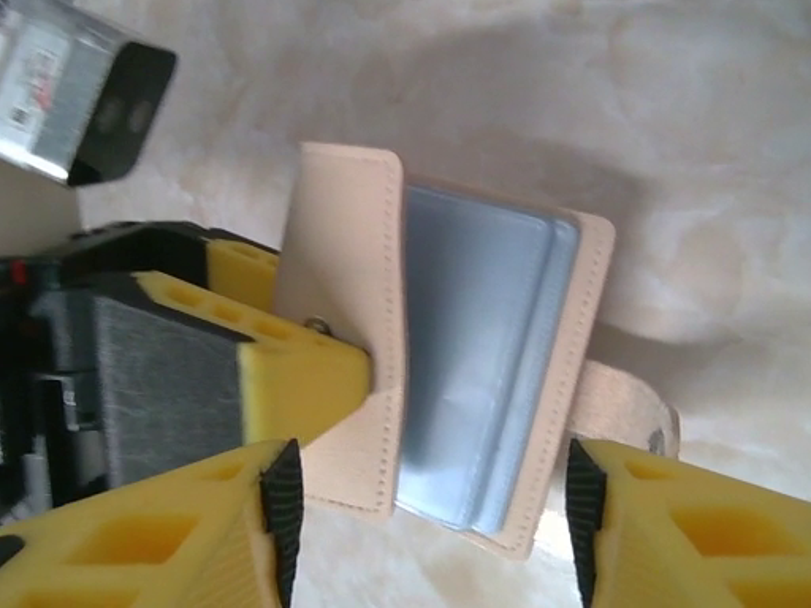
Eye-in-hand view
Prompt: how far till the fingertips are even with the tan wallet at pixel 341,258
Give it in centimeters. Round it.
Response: Roughly 8 centimeters

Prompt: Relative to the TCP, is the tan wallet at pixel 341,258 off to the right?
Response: Nope

